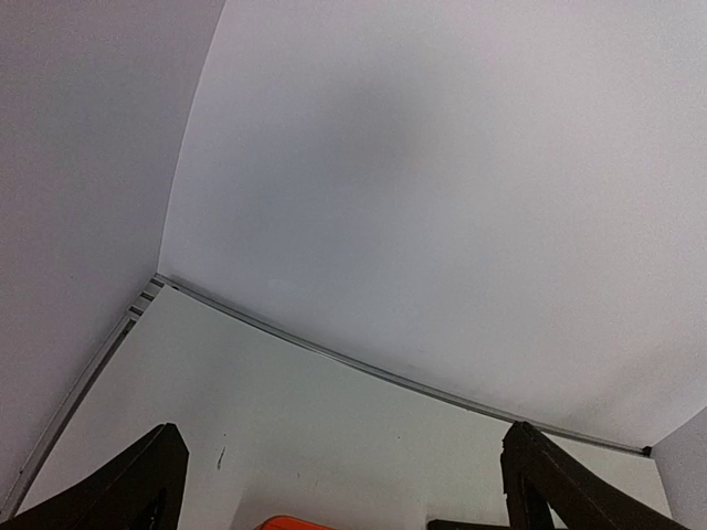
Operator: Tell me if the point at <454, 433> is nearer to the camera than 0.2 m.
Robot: No
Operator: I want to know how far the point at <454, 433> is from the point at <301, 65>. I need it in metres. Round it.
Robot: 0.50
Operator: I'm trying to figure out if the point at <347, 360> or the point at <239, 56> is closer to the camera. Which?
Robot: point at <239, 56>
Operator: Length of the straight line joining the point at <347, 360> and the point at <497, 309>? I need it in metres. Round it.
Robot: 0.22
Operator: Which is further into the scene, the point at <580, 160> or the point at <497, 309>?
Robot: point at <497, 309>
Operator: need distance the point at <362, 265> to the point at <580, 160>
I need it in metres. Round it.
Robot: 0.28
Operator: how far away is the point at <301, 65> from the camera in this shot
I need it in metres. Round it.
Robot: 0.32
